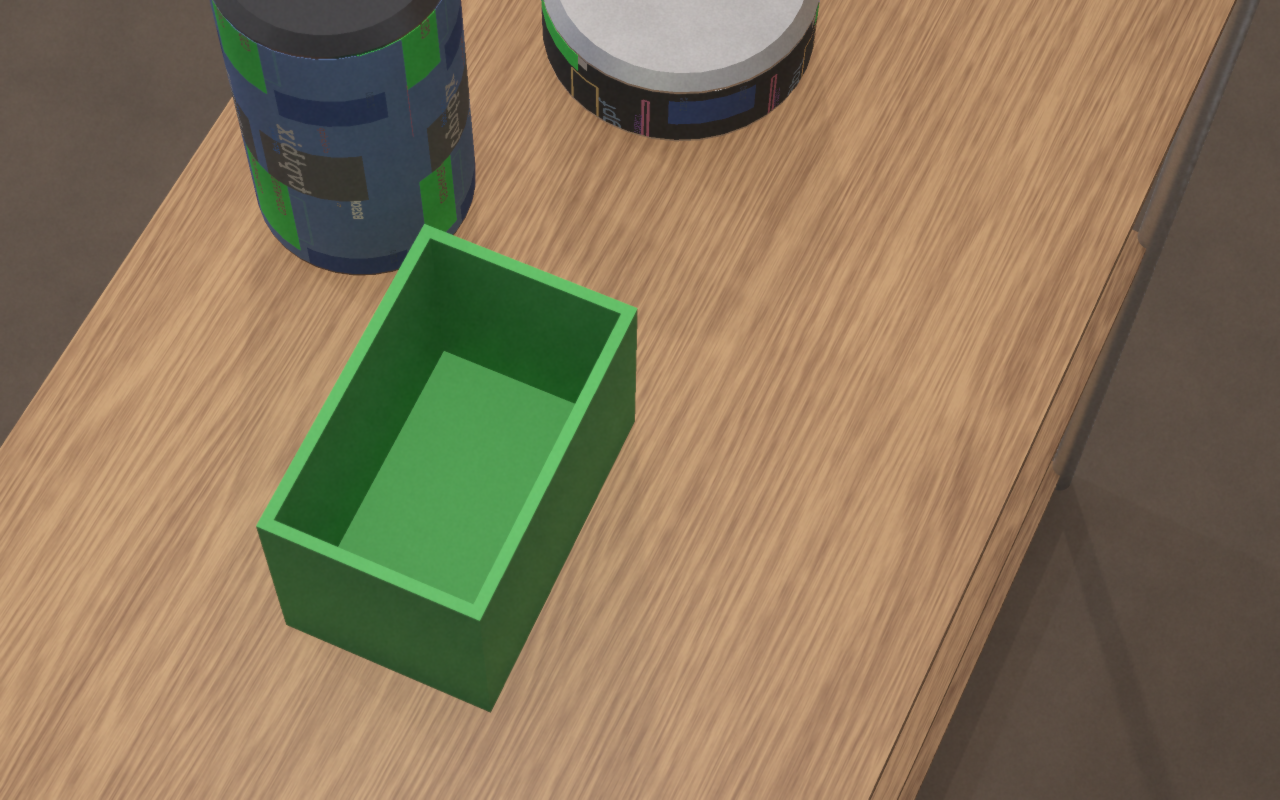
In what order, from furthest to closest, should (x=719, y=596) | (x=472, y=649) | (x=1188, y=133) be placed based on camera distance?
(x=1188, y=133) → (x=719, y=596) → (x=472, y=649)

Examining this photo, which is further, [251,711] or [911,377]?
[911,377]

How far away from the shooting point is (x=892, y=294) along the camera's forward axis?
756mm

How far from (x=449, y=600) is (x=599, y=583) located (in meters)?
0.085

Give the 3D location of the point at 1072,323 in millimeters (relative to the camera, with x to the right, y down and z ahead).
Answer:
(128, -23, 753)

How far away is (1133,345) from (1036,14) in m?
0.479

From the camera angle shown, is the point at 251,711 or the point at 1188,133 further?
the point at 1188,133

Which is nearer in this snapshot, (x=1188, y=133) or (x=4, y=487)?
(x=4, y=487)

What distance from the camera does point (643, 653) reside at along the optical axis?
705mm

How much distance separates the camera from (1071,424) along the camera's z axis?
1163mm

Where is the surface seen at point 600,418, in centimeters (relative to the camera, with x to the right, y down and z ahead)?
(-1.1, 0.5, 68.5)

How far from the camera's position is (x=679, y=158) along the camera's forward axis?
0.776 metres

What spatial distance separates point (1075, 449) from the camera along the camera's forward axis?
1179mm

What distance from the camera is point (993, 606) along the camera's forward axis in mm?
1176

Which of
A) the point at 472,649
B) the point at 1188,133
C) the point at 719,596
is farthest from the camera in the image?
the point at 1188,133

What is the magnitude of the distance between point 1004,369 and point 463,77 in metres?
0.179

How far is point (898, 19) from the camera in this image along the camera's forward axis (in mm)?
800

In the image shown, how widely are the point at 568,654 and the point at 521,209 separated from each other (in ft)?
0.471

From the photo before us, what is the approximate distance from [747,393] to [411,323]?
0.105 meters

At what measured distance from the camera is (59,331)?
1252 millimetres

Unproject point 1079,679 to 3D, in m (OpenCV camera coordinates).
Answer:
(0.203, 0.129, 1.178)

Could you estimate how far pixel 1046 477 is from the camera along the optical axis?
47.48 inches

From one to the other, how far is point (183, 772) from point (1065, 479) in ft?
2.025
